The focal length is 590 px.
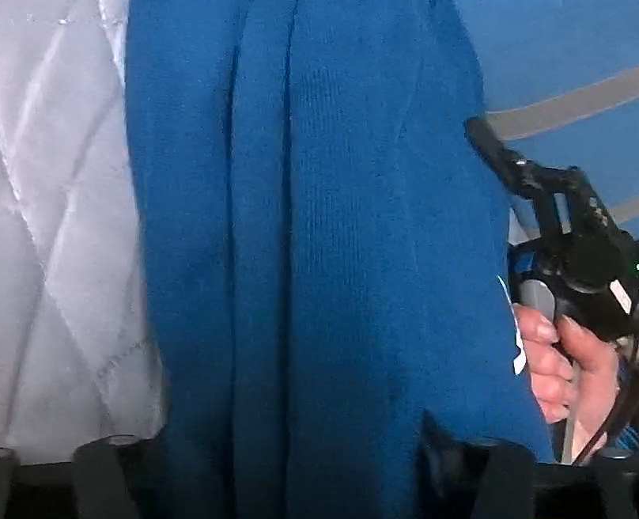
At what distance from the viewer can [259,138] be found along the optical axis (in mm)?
140

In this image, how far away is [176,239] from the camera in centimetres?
13.9

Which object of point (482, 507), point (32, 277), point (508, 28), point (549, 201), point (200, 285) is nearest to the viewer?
point (482, 507)

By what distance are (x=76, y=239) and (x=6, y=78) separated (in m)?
0.040

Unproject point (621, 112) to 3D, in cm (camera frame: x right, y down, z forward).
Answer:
(31.3, -15.4, 54.0)

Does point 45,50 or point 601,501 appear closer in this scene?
point 601,501

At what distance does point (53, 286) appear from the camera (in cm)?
11.7

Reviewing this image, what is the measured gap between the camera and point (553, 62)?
488 mm

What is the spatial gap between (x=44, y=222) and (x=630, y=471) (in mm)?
125

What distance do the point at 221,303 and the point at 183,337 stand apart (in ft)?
0.040

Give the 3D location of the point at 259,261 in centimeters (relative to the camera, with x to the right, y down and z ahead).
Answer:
(-1.4, 0.0, 13.4)

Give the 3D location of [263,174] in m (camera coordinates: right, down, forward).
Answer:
(-0.013, -0.020, 0.138)

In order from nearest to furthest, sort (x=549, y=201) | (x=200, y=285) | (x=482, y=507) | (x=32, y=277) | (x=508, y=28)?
(x=482, y=507), (x=32, y=277), (x=200, y=285), (x=549, y=201), (x=508, y=28)

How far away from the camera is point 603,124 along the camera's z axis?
55.2 centimetres

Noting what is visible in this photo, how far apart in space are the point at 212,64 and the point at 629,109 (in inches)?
20.98

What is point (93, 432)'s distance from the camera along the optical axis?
0.394 ft

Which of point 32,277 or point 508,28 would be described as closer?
point 32,277

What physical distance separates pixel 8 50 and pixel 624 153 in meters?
0.634

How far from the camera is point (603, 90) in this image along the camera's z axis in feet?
1.687

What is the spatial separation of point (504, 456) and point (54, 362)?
91 millimetres

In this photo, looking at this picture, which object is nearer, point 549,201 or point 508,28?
point 549,201

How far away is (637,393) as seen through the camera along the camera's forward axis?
821mm

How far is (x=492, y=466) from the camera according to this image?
0.093m
